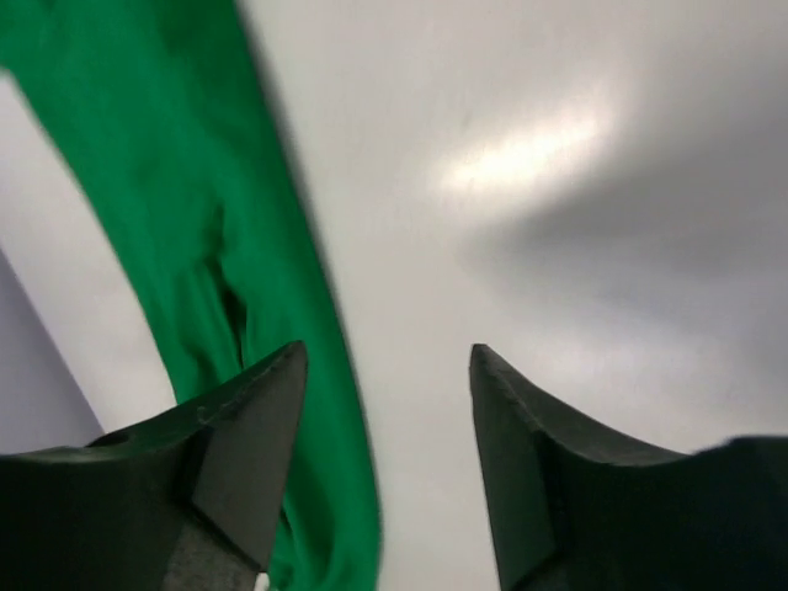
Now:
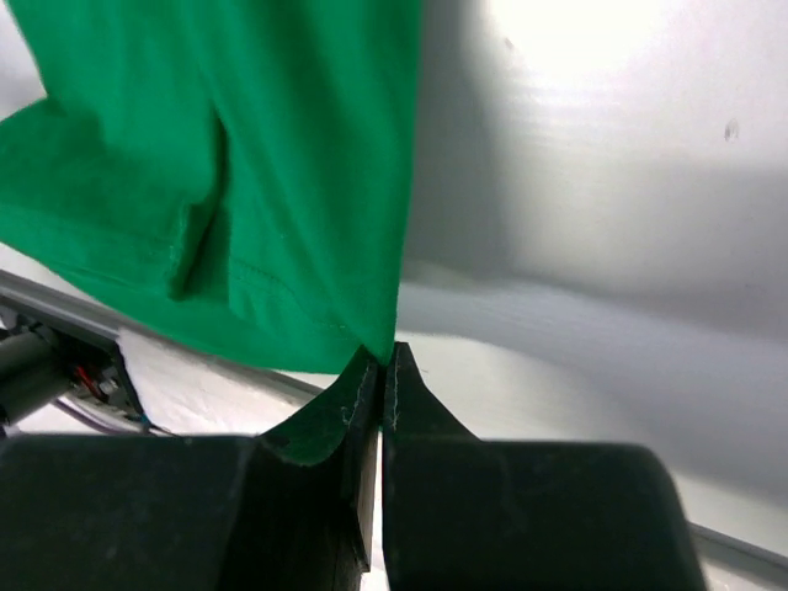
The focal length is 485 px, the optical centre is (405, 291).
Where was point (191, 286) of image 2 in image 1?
out of view
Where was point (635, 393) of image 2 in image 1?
out of view
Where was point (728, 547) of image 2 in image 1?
out of view
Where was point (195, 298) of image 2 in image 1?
out of view
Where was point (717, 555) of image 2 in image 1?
out of view
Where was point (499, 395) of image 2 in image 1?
out of view
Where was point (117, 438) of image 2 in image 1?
on the gripper
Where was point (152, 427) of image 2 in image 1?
out of view
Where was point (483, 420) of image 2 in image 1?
out of view
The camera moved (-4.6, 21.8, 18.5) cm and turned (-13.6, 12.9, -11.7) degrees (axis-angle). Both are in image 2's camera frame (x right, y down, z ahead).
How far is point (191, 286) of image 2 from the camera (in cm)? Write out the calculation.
Match in image 1: out of view, so can't triangulate
Estimated depth: about 23.5 cm
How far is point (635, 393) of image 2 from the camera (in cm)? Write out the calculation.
Match in image 1: out of view, so can't triangulate
Estimated depth: about 16.1 cm
